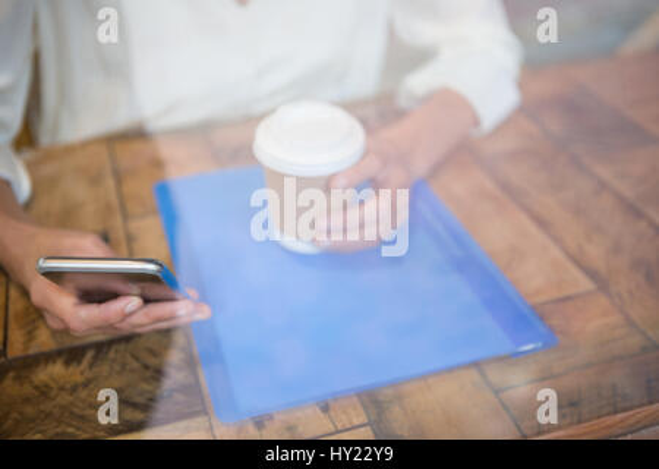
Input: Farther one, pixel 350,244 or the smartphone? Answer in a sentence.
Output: Between the smartphone and pixel 350,244, the one that lies farther from the camera is pixel 350,244.
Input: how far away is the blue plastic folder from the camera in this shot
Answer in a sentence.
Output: The blue plastic folder is at a depth of 66.4 cm.
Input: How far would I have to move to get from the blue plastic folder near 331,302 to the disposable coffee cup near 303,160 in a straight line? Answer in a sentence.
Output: The distance separating the blue plastic folder near 331,302 and the disposable coffee cup near 303,160 is roughly 12.1 cm.
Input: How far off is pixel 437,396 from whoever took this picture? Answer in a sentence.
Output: Measured from the camera, pixel 437,396 is 60.7 cm away.
